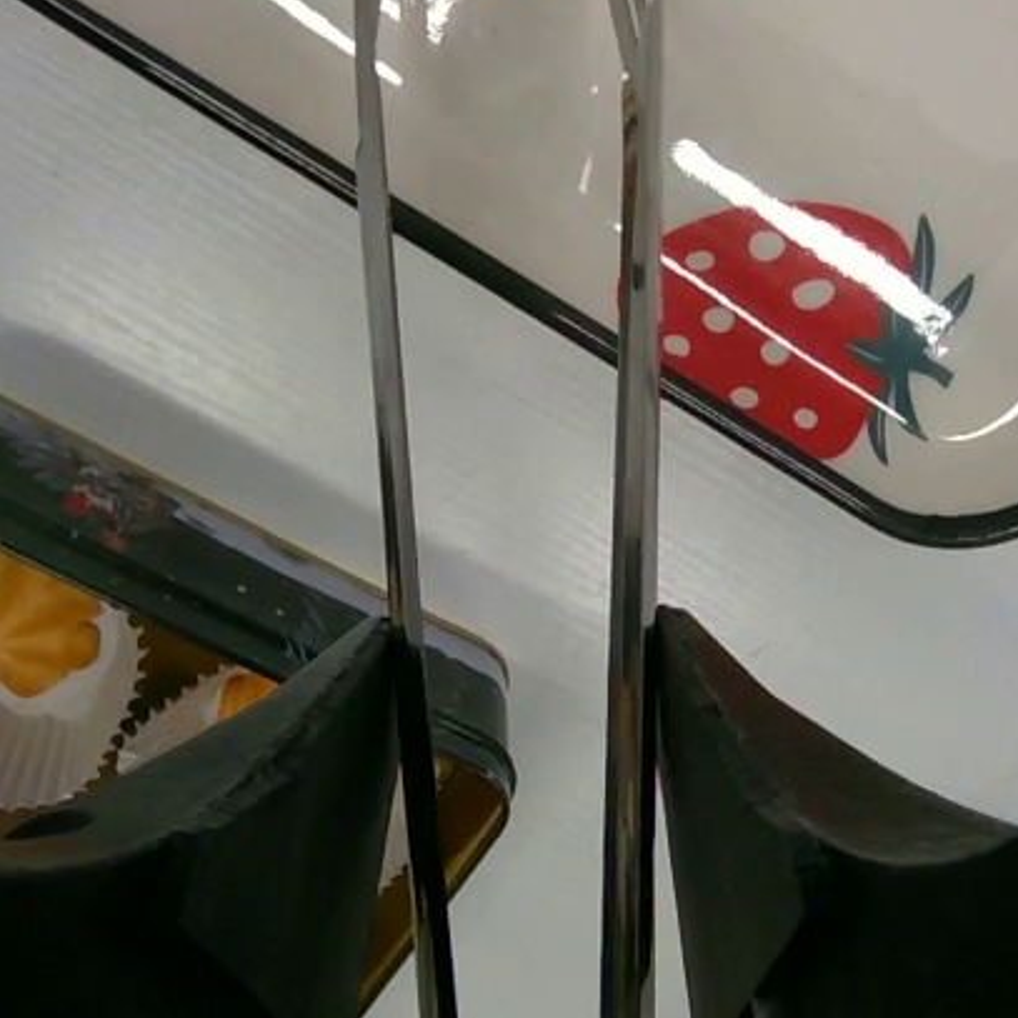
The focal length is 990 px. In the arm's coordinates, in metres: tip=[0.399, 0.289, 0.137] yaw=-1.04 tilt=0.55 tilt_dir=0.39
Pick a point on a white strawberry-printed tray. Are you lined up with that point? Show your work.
White strawberry-printed tray: at (1004, 148)
Spot straight below the gripper: (506, 449)
Error right in the image: about 0.115 m
Error up in the image: about 0.070 m
Image right, in the arm's axes = (cos(yaw), sin(yaw)) = (cos(-1.04), sin(-1.04)) = (0.506, -0.862)
Image up, in the arm's axes = (-sin(yaw), cos(yaw)) = (0.862, 0.506)
Move = error right * image right + error up * image up = 0.115 * (0.506, -0.862) + 0.070 * (0.862, 0.506) = (0.119, -0.064) m
Goal = tip + move = (0.399, 0.289) + (0.119, -0.064) = (0.518, 0.225) m
Distance to move = sqrt(0.119^2 + (-0.064)^2) = 0.135 m
Lined up (within 0.02 m)? 0.135 >= 0.02, so no
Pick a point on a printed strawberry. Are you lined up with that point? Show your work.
Printed strawberry: at (771, 328)
Spot straight below the gripper: (506, 449)
Error right in the image: about 0.064 m
Error up in the image: about 0.030 m
Image right, in the arm's axes = (cos(yaw), sin(yaw)) = (cos(-1.04), sin(-1.04)) = (0.506, -0.862)
Image up, in the arm's axes = (-sin(yaw), cos(yaw)) = (0.862, 0.506)
Move = error right * image right + error up * image up = 0.064 * (0.506, -0.862) + 0.030 * (0.862, 0.506) = (0.058, -0.040) m
Goal = tip + move = (0.399, 0.289) + (0.058, -0.040) = (0.457, 0.249) m
Distance to move = sqrt(0.058^2 + (-0.040)^2) = 0.070 m
Lined up (within 0.02 m)? 0.070 >= 0.02, so no
